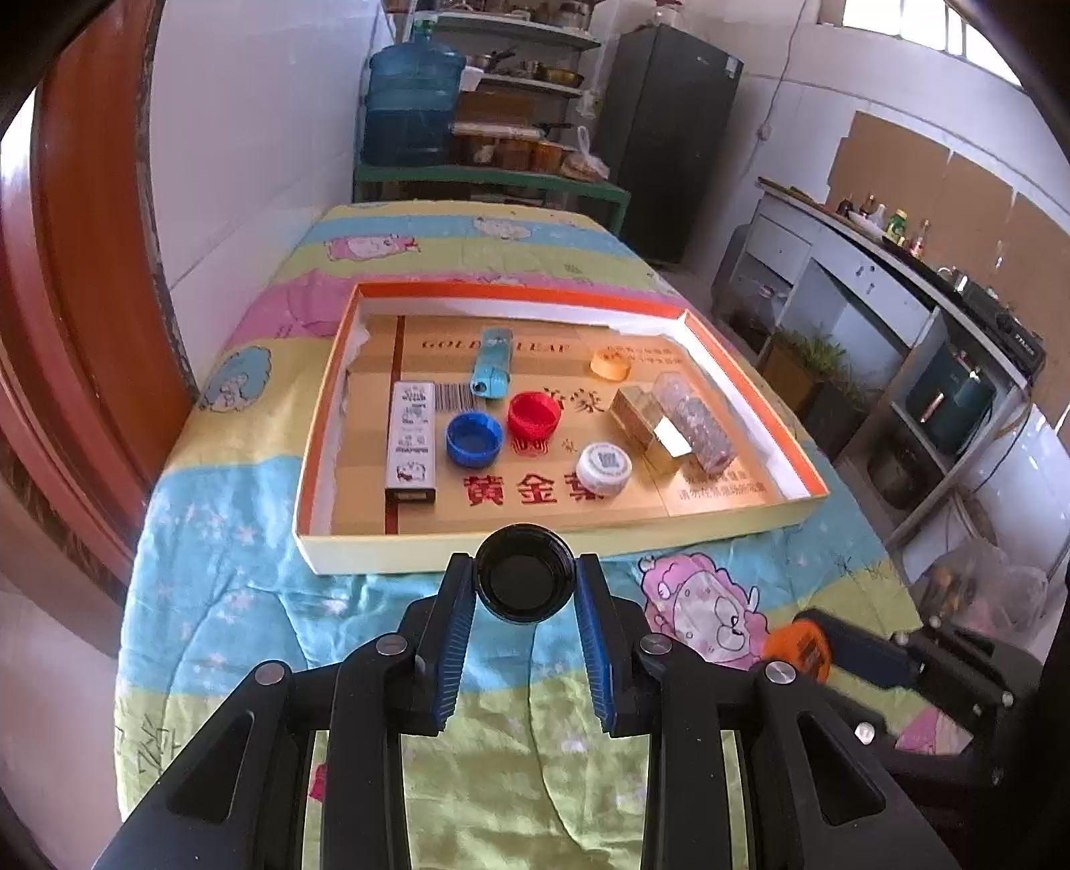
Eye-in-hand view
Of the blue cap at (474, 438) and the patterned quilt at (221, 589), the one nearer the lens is the patterned quilt.
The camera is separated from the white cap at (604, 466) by 21.7 cm.
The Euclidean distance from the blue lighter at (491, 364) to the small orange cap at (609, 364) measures 8.8 cm.
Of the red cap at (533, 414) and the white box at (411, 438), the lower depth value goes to the white box.
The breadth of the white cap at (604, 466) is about 2.9 cm.
